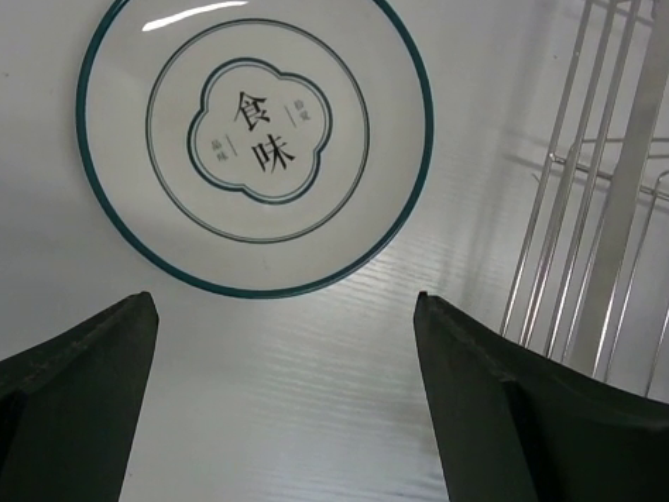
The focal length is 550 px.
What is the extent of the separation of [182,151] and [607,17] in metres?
0.271

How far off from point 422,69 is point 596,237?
0.149 metres

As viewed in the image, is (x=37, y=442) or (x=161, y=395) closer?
(x=37, y=442)

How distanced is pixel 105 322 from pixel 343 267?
0.192 metres

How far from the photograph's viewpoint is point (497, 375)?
0.091 metres

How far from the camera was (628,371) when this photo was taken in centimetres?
35.6

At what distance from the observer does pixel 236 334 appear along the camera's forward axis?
0.294 metres

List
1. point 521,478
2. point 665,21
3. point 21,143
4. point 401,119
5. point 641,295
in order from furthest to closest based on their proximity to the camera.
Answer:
point 641,295 > point 401,119 > point 21,143 > point 665,21 > point 521,478

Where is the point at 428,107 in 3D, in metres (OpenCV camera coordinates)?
(0.052, -0.080, 0.308)

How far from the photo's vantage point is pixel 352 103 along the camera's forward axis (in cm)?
30.2

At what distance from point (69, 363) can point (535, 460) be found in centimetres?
7.7

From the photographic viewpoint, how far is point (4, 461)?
75mm

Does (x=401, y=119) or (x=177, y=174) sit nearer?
(x=177, y=174)

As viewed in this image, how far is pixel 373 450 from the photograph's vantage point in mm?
316

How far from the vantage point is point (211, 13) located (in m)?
0.281

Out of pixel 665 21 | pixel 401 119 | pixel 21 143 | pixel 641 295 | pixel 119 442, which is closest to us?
pixel 119 442

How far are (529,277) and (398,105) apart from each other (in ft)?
0.424

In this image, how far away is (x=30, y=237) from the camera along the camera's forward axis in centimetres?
26.6

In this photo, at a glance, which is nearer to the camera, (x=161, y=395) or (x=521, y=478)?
(x=521, y=478)

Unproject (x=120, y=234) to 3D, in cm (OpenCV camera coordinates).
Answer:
(-10.9, -0.8, 27.7)

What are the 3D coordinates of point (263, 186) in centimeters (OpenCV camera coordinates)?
(-3.8, -3.4, 29.2)

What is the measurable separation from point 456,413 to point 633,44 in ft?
1.076

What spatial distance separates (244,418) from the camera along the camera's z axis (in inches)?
11.70
